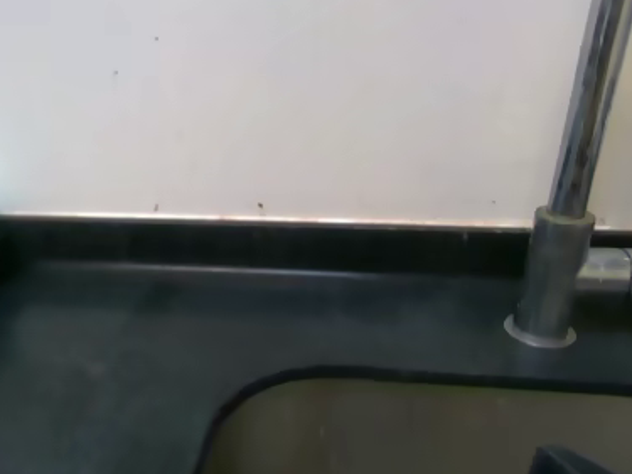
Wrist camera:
Input: Measuring sideways from the tall chrome tap @ (575, 169), which edge of the frame, right or left, could a ruler reach in the shortest distance? Format: JSON
Output: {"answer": "right"}
Input: Were the tall chrome tap @ (575, 169) dragged directly away from the gripper, would it drift left or right in this view? Format: JSON
Output: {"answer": "right"}
